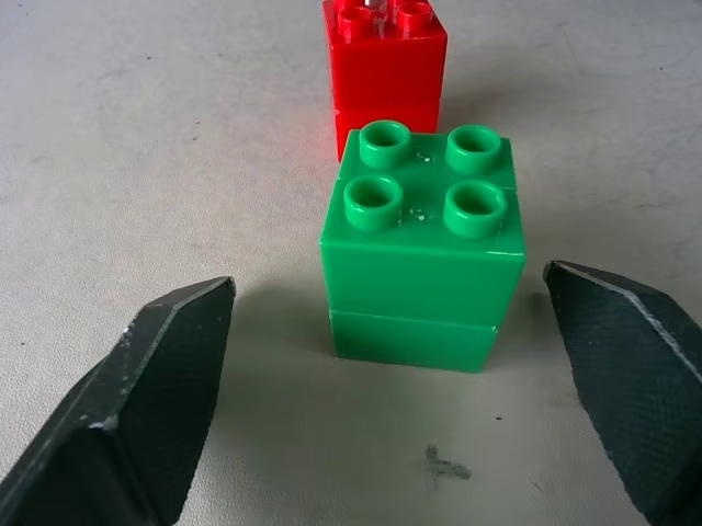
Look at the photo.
The point at x=544, y=279 and the point at x=619, y=300: which of them is farther from the lens? Use a full sentence. Depth comparison of the point at x=544, y=279 and the point at x=619, y=300: the farther is the point at x=544, y=279.
Let me know the depth of the point at x=249, y=270. Use a full sentence. The point at x=249, y=270 is at a depth of 11.0 cm.
If you measured from the camera, would the point at x=433, y=238 or the point at x=652, y=136 be closer? Use a full sentence. Of the point at x=652, y=136 and the point at x=433, y=238, the one nearer the lens is the point at x=433, y=238.
How far off is the point at x=508, y=441 from whoever took this picture? Use a full sentence. As far as I can tell, the point at x=508, y=441 is 8.4 cm from the camera.
